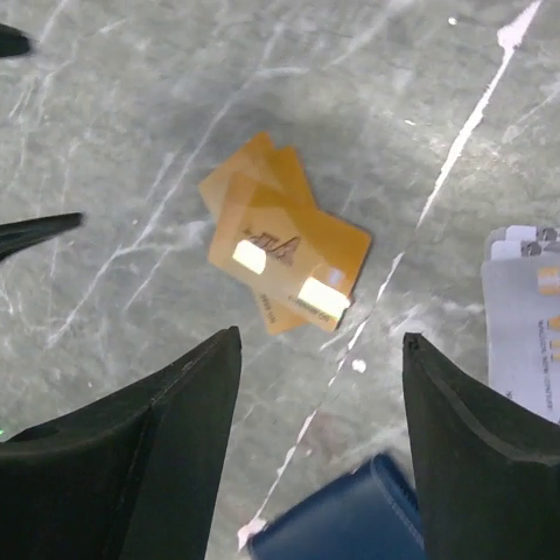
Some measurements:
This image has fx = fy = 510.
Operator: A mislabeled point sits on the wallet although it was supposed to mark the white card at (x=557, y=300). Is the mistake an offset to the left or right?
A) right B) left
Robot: B
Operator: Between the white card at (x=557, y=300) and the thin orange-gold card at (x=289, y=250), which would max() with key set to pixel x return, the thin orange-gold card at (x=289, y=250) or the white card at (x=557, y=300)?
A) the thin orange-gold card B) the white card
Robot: B
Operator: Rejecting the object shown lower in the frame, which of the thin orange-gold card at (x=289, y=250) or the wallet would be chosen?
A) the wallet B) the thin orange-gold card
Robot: B
